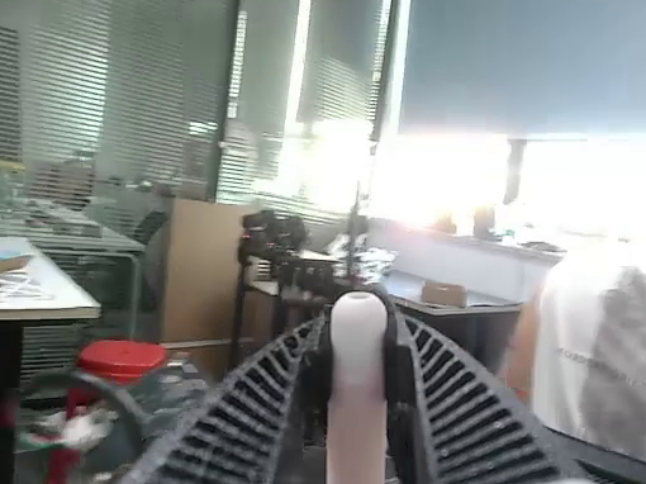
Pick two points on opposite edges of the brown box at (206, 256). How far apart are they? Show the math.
Actual span ≈ 53.4 cm
Opposite edges: (196, 340), (214, 203)
Span in pixels = sqrt((214 - 196)^2 + (340 - 203)^2) = 138 px
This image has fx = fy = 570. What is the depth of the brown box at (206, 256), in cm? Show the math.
Depth = focal length * actual span / span in pixels = 570 * 53.4 / 138 = 220.6 cm
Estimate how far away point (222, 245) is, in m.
2.25
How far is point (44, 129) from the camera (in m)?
2.13
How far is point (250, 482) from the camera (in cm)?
8.2
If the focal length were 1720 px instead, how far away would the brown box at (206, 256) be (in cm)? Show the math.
Depth = focal length * actual span / span in pixels = 1720 * 53.4 / 138 = 665.6 cm
